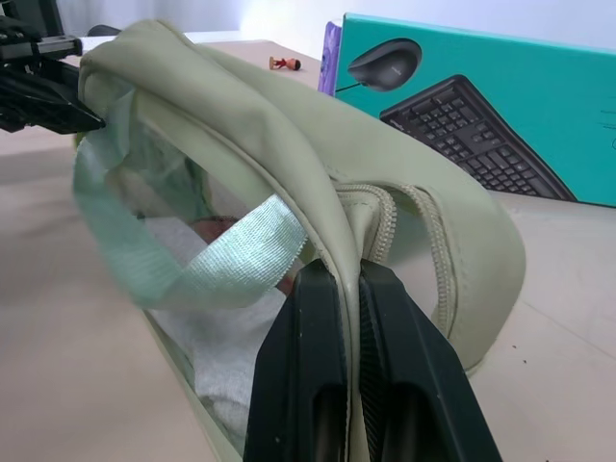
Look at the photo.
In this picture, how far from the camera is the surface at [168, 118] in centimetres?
~14 cm
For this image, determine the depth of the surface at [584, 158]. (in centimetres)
~42 cm
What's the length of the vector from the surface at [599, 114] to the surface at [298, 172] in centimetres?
~44 cm
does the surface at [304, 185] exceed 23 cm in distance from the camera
no
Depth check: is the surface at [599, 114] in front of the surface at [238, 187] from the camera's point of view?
no
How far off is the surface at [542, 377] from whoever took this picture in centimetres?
~25 cm
